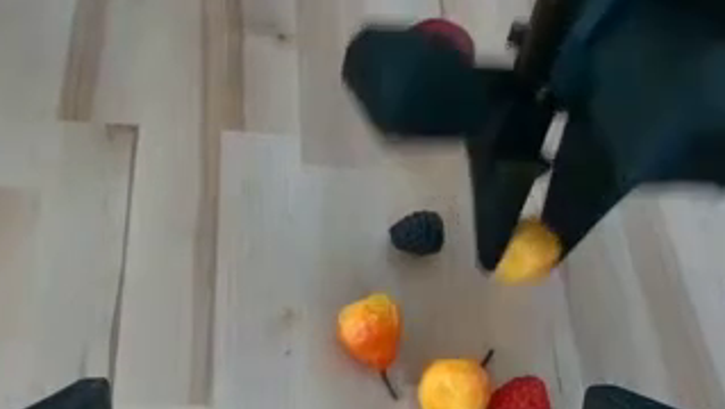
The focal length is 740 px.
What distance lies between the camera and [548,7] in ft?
0.94

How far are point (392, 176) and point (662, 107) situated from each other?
0.18 metres

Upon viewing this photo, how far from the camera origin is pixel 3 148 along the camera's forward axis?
1.185ft

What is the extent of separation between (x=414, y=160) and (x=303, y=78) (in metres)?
0.08

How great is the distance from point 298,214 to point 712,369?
0.727ft

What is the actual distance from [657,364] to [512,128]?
6.51 inches

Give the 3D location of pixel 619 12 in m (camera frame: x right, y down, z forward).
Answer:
(0.086, -0.064, 0.269)

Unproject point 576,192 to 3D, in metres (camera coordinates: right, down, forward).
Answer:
(0.092, -0.004, 0.336)

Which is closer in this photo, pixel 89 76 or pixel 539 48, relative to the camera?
pixel 539 48

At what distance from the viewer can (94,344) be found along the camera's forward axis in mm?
315

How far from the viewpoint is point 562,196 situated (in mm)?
345

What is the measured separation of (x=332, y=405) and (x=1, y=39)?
10.73 inches

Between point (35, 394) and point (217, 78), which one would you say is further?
point (217, 78)

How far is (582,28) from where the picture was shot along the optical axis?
0.905 feet

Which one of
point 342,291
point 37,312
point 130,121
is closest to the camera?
point 37,312

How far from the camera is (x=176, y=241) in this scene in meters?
0.35

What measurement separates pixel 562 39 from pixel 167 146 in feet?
0.67

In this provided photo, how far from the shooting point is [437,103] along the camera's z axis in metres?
0.27

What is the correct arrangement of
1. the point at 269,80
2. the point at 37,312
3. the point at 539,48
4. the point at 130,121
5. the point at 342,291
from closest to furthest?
the point at 539,48, the point at 37,312, the point at 342,291, the point at 130,121, the point at 269,80

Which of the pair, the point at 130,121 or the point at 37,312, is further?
the point at 130,121

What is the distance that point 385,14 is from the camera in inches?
18.75

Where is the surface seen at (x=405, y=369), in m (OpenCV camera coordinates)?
(0.020, 0.077, 0.342)

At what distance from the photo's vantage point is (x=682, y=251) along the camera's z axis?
42.0 centimetres
